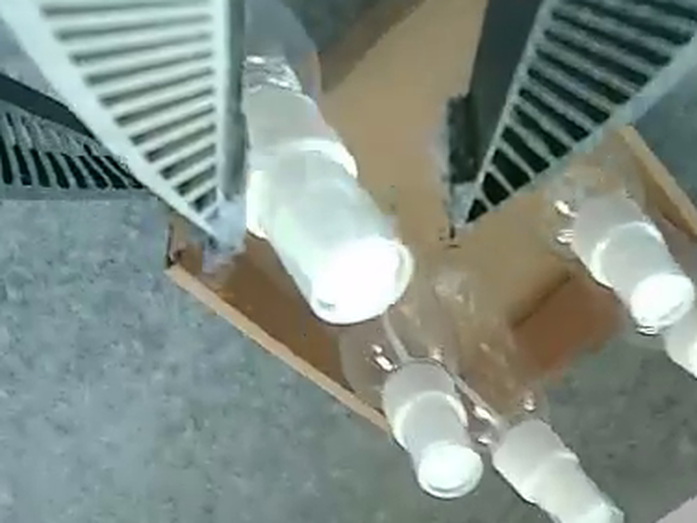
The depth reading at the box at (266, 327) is 13 inches.
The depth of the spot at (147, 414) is 15 inches.
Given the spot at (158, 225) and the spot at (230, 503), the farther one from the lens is the spot at (230, 503).
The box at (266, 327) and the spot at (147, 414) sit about 4 inches from each other.
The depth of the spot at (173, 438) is 15 inches.
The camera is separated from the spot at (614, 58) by 4 inches.
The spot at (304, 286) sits 5 inches from the camera.
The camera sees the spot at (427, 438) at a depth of 9 inches.
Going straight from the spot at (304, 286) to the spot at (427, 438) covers 4 inches.
